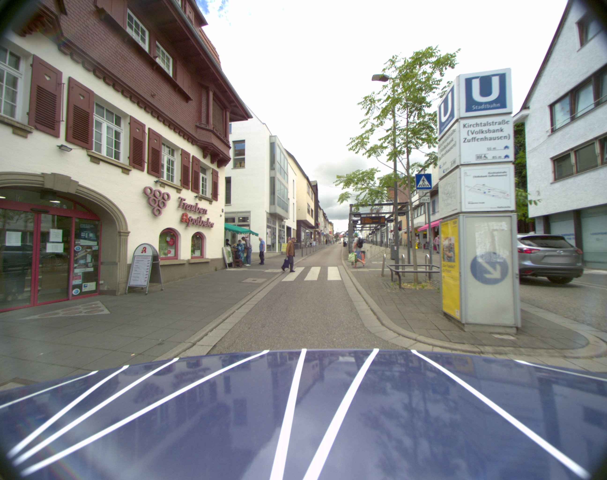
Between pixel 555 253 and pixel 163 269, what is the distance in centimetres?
1198

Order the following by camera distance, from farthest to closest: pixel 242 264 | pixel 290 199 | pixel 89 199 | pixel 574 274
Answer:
1. pixel 290 199
2. pixel 242 264
3. pixel 574 274
4. pixel 89 199

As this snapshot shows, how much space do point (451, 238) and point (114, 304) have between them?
7843 mm

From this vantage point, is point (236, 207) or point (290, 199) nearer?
point (236, 207)

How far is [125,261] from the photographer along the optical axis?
6.24 m

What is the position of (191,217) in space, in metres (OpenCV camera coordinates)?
(-4.74, -1.05, 8.94)

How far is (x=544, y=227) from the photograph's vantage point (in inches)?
435

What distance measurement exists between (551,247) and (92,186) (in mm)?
12455

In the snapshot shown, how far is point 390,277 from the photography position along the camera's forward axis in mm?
7921

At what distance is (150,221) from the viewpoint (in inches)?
279

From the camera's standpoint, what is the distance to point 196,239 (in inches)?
387

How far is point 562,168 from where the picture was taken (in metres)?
10.9

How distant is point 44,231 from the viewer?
7.30m

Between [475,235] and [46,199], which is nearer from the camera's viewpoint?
[475,235]

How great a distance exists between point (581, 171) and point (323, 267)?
39.0ft

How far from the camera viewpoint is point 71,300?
5402 mm

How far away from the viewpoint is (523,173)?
14074 mm

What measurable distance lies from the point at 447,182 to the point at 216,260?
1009cm

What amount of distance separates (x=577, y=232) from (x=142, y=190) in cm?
1757

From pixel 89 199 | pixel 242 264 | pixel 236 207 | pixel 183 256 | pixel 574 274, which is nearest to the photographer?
pixel 89 199

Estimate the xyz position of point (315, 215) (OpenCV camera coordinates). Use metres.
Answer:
(2.07, -5.09, 40.78)

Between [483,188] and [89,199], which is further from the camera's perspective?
[89,199]

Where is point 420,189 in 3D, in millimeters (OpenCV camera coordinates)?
(4159, -1908, 7628)
